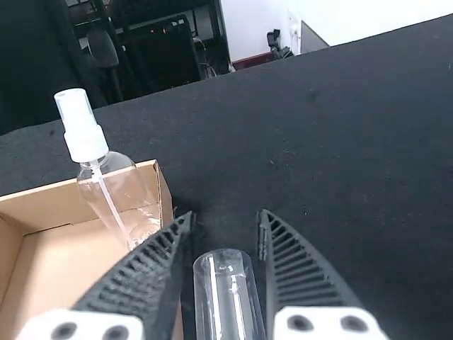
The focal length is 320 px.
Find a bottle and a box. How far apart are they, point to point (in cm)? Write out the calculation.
Bottle: at (110, 183), depth ≈ 20.8 cm
Box: at (57, 248), depth ≈ 28.9 cm
Gap in the image plane ≈ 9.7 cm
Depth gap = 28.9 − 20.8 = 8.1 cm
Distance = √(gap in the image plane² + depth gap²) = √(9.7² + 8.1²) = 12.6 cm
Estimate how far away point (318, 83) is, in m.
0.361
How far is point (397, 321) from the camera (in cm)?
19.6
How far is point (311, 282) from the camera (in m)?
0.091
